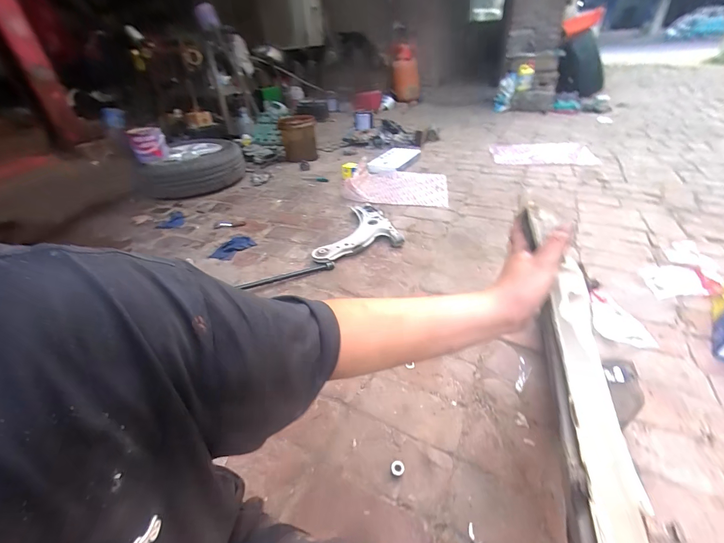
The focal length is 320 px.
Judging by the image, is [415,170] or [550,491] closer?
[550,491]

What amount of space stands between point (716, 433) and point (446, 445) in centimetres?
54.1

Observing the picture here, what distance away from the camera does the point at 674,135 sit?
2012 mm

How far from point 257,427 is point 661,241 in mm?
1462

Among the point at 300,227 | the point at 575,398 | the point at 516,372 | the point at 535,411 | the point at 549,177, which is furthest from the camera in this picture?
the point at 549,177

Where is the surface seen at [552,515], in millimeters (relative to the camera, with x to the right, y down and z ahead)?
(328, 420, 556)

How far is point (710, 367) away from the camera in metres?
0.762

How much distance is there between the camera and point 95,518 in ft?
0.562

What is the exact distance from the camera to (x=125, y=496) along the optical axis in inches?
7.23

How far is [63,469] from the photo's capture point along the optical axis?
0.513 ft

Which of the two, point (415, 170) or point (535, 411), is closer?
point (535, 411)

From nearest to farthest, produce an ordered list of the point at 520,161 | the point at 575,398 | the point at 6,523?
1. the point at 6,523
2. the point at 575,398
3. the point at 520,161

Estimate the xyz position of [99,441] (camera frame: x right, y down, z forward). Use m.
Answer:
(-0.138, 0.090, 0.171)

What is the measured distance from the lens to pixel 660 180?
1.547 metres

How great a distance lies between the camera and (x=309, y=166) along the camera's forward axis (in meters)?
1.965

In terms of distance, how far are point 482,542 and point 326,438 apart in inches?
12.44

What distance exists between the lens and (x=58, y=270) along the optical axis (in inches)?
6.80

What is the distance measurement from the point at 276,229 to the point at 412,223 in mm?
596

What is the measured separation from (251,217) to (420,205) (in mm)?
797

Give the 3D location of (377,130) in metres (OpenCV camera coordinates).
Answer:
(0.115, -1.027, 2.355)

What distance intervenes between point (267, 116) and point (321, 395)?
2.418 metres

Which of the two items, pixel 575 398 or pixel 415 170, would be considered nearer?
pixel 575 398

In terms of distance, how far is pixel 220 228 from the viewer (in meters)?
1.471
